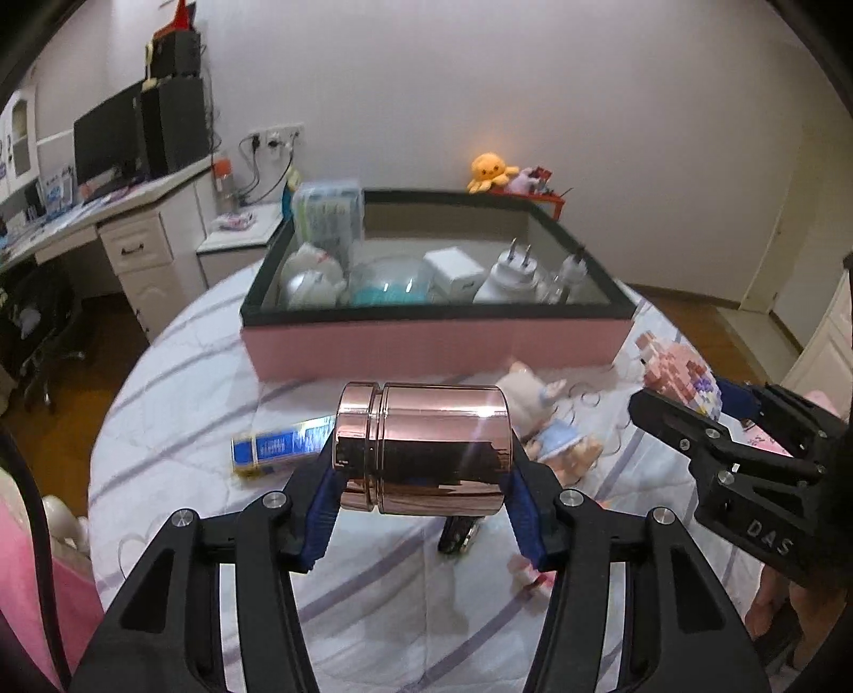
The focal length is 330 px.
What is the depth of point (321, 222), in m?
0.247
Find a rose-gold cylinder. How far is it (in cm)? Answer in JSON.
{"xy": [413, 448], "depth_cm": 8.8}
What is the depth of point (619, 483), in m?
0.159
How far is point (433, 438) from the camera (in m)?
0.089
